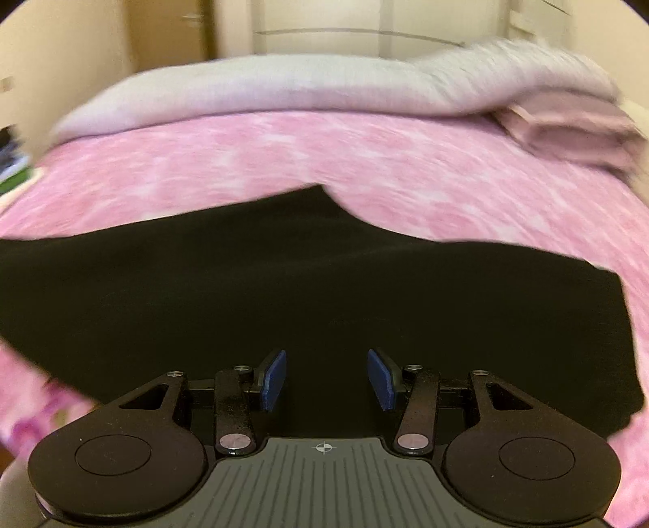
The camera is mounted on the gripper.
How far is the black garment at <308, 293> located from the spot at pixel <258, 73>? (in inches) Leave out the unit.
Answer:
26.5
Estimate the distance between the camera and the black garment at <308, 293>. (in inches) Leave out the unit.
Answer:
7.0
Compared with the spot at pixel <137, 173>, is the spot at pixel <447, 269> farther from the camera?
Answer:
No
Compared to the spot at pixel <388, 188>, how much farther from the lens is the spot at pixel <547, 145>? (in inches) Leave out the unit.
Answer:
7.2
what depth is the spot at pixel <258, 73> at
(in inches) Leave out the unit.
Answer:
23.3
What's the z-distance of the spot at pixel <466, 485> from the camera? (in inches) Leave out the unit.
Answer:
1.7
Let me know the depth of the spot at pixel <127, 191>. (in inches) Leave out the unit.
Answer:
13.4
